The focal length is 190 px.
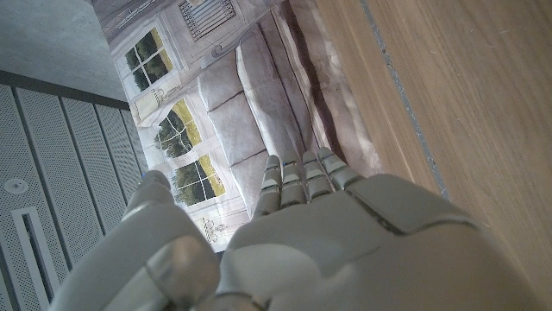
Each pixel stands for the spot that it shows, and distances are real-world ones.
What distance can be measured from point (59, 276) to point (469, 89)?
1.593 m

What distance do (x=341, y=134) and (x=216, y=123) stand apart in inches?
16.33

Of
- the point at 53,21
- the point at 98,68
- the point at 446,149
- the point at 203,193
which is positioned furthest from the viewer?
the point at 98,68

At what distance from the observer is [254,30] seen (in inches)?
24.66

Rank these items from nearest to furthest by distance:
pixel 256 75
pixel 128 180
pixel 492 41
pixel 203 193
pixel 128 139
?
1. pixel 492 41
2. pixel 256 75
3. pixel 203 193
4. pixel 128 180
5. pixel 128 139

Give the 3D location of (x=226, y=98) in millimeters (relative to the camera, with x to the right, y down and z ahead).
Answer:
(-149, -186, 630)

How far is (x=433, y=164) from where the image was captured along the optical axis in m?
0.331

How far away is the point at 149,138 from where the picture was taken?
31.37 inches

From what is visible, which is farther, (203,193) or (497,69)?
(203,193)

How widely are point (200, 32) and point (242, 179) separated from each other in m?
0.542

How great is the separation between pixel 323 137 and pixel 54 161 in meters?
1.485

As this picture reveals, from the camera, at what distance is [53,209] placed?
1.019 m

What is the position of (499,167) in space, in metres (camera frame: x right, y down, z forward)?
(0.249, 0.006, 0.210)

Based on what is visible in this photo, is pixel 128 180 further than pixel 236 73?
Yes

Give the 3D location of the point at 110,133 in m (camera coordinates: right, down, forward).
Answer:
(-1.214, -0.189, 1.448)

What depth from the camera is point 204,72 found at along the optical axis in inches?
26.22

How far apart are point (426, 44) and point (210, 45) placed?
0.695 meters

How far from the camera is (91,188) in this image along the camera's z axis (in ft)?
3.980

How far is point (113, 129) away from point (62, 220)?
0.694 meters

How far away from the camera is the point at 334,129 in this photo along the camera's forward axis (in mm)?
614

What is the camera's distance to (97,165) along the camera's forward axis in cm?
129.0

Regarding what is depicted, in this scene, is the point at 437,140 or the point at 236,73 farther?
the point at 236,73

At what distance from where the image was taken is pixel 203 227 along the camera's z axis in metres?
0.752
